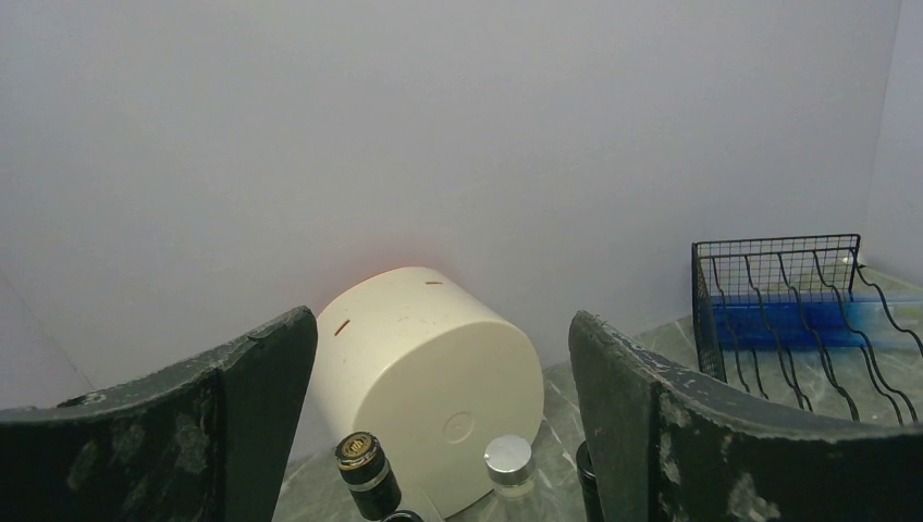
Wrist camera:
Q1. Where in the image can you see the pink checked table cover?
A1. I can't see the pink checked table cover here.

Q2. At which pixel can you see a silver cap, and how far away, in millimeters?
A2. column 509, row 459, 312 mm

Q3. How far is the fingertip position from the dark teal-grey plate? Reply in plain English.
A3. I can't see the dark teal-grey plate here.

